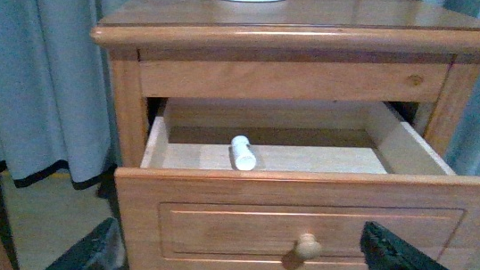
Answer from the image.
(1) Is the round knob @ (306, 248) positioned to the left or right of the gripper in this frame?
Solution: right
(2) Suppose you drive the end effector forward by 10 inches. Would you still come up short of the round knob @ (306, 248)? True or false?
Solution: false
(3) Before grasping, in my camera's picture, do I need to go up or down to point straight at the round knob @ (306, 248)?
Solution: down
